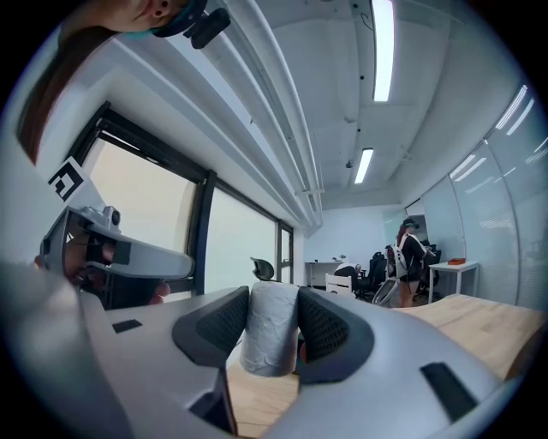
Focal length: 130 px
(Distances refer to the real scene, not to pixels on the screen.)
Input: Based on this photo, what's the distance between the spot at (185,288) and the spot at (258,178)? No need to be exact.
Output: 109 centimeters
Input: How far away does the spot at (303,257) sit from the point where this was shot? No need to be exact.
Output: 294 centimeters
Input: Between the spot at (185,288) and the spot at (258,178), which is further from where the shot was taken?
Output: the spot at (258,178)
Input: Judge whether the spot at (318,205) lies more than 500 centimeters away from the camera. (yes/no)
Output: no
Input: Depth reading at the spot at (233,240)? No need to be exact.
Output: 127 centimeters
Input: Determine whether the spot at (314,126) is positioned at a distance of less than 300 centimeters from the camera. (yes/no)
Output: yes
